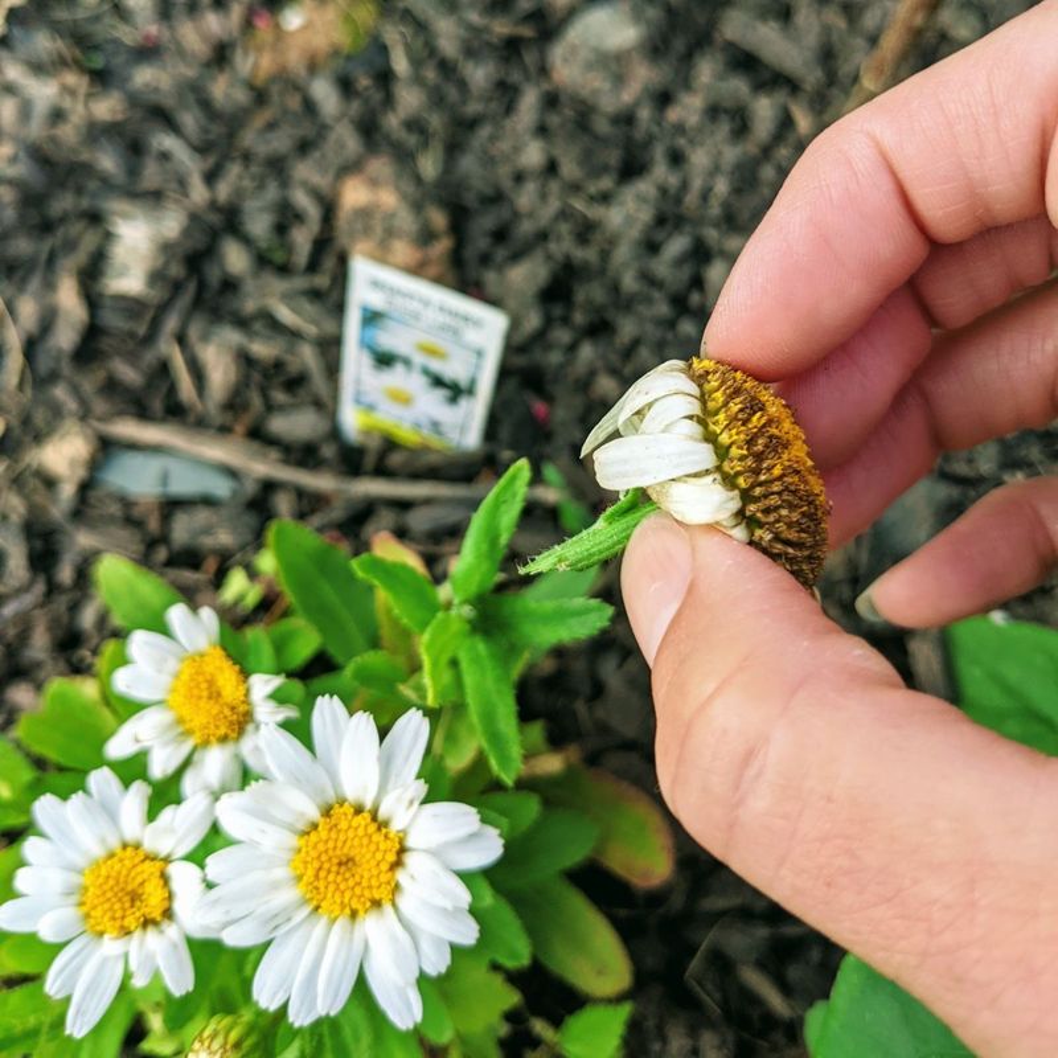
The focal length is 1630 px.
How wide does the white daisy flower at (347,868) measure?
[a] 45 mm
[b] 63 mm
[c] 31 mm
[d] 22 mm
[b]

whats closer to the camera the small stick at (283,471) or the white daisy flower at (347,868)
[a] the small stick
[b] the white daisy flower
[b]

